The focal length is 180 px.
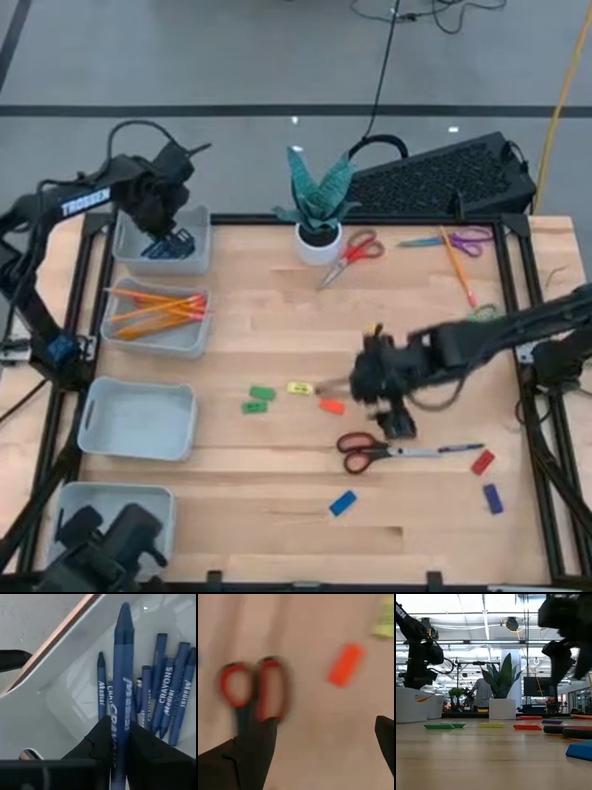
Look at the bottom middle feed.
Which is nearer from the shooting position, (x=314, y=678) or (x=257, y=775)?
(x=257, y=775)

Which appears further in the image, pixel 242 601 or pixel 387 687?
pixel 242 601

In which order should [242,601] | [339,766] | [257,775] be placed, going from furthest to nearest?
[242,601]
[339,766]
[257,775]

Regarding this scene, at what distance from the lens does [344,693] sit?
18.3 centimetres

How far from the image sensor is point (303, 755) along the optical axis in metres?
0.18

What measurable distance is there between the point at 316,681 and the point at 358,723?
0.06 m

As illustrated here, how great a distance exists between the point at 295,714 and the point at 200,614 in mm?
153

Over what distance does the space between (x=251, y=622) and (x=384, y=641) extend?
14.7cm

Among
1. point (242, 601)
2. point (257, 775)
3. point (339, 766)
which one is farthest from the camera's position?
point (242, 601)

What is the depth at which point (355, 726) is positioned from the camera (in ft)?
0.59

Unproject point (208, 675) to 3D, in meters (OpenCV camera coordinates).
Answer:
(-0.095, -0.018, 0.197)

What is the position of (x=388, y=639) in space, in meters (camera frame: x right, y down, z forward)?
(0.101, -0.057, 0.184)

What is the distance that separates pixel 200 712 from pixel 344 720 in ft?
0.51

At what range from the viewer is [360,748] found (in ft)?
0.58

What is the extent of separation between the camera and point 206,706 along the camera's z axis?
19.5 cm

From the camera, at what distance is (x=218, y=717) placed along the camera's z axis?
0.19m

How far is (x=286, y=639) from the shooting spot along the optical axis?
0.634 ft

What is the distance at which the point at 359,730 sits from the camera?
17.9cm

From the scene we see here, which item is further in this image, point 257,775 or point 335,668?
point 335,668

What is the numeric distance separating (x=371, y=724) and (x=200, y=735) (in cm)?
18.0

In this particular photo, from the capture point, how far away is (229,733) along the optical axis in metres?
0.19

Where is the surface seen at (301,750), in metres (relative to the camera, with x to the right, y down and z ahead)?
(0.006, 0.061, 0.183)

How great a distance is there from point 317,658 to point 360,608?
2.92 inches
